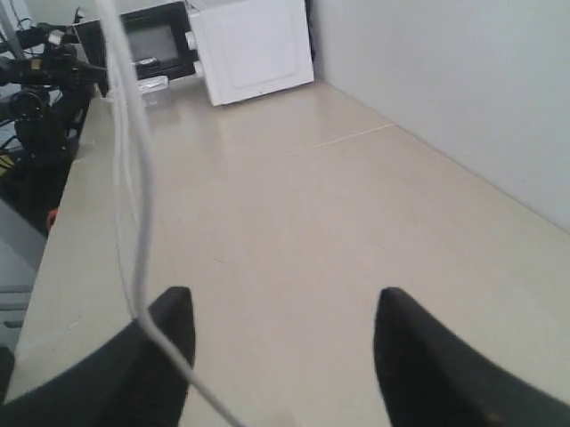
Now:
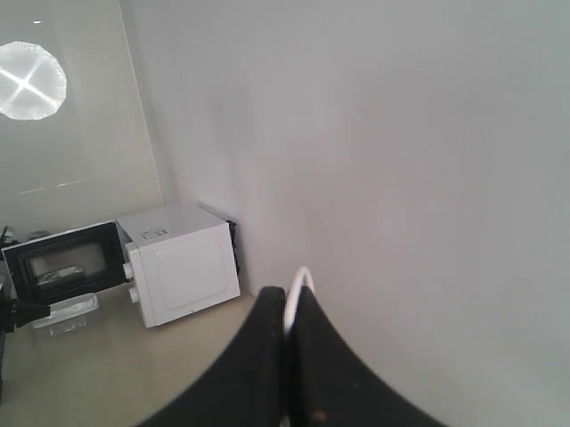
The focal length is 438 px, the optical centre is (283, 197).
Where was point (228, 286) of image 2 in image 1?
[300, 69]
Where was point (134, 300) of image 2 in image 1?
[199, 75]
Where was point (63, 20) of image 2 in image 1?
out of view
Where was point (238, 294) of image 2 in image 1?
[311, 79]
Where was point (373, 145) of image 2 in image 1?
out of view
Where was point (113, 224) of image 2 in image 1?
[182, 4]
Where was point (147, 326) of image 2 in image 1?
[214, 103]
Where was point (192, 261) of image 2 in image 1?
[260, 35]
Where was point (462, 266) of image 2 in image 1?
out of view
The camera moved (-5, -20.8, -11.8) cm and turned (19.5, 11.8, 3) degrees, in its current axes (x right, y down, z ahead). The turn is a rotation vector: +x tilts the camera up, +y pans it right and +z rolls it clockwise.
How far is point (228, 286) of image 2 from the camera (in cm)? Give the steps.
Match in image 1: (300, 69)
Lens distortion: small
Corrected for the turn = (300, 69) rotated by (-19.5, -11.8, -3) degrees = (207, 223)
Parallax in y = 223 - 286 = -63 px
Pixels from centre = 223 - 197 = 26 px
Depth = (focal length · move down - pixels from centre · move ahead) / parallax = (438 · (-20.8) - 26 · (-11.8)) / (-63) = (-9110.4 - (-306.8)) / (-63) = -8803.6 / (-63) = 139.7 cm
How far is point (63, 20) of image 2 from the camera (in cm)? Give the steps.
Match in image 1: out of view, so can't triangulate
Depth by eye ≈ 191.1 cm
